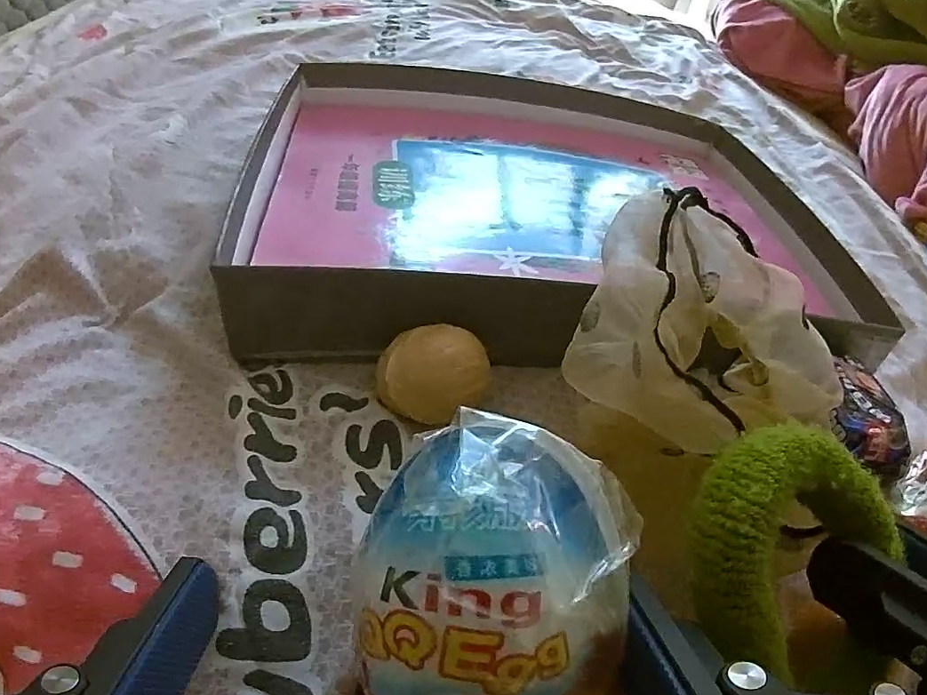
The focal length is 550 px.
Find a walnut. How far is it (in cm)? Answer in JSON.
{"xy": [434, 371], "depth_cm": 15.2}
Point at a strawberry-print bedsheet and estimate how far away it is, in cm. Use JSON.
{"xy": [18, 251], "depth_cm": 18.8}
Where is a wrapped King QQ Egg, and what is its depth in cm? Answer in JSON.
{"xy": [490, 598], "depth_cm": 7.8}
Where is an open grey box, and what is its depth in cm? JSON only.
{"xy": [364, 332], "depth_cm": 16.9}
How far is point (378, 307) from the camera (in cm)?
16.2
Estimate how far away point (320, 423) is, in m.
0.159
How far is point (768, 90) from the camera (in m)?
0.642
